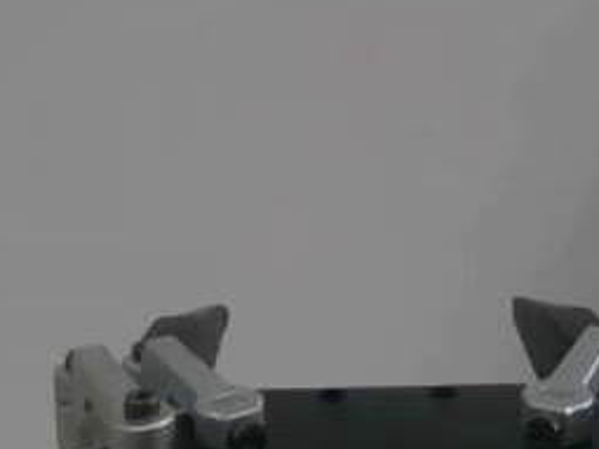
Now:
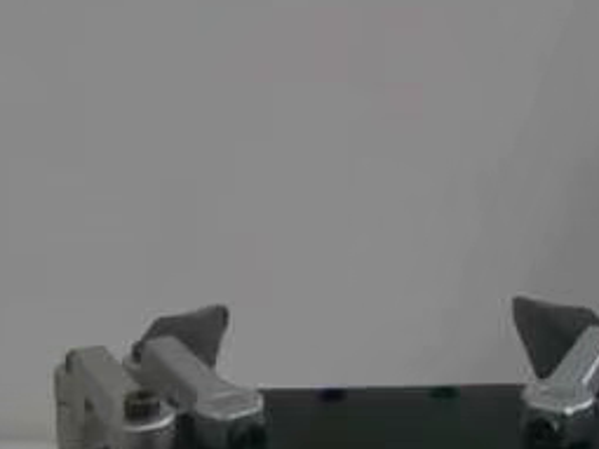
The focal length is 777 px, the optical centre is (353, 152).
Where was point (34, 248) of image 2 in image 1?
[21, 311]
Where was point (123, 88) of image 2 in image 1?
[110, 153]
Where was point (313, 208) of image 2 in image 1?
[298, 270]
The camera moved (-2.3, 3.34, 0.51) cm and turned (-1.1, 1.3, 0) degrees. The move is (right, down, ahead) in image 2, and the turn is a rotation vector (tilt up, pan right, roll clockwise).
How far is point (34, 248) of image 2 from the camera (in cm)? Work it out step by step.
Same point in image 1: (21, 311)
Lens distortion: small
Corrected for the turn = (21, 311) rotated by (1.1, -1.3, 0) degrees = (1, 297)
Disparity in y = 297 - 248 = 49 px
Pixels from centre = 297 - 152 = 145 px
Depth = (focal length · move down - pixels from centre · move ahead) / disparity = (777 · 3.34 - 145 · 0.51) / 49 = (2595.18 - 73.95) / 49 = 2521.23 / 49 = 51.5 cm
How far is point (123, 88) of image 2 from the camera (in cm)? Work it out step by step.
Same point in image 1: (110, 153)
Lens distortion: small
Corrected for the turn = (110, 153) rotated by (1.1, -1.3, 0) degrees = (90, 138)
Disparity in y = 138 - 88 = 50 px
Pixels from centre = 138 - 152 = -14 px
Depth = (focal length · move down - pixels from centre · move ahead) / disparity = (777 · 3.34 - (-14) · 0.51) / 50 = (2595.18 - (-7.14)) / 50 = 2602.32 / 50 = 52.0 cm
